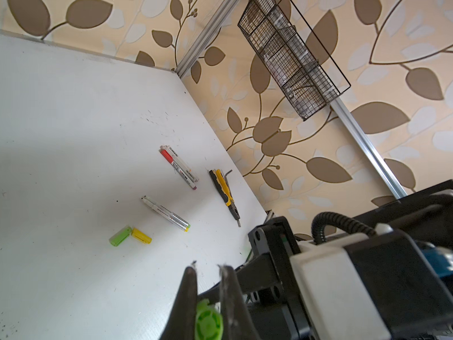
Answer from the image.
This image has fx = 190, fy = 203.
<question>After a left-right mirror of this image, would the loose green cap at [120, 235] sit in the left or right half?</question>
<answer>Right.</answer>
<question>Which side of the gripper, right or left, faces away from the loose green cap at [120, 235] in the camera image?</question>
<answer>Right.</answer>
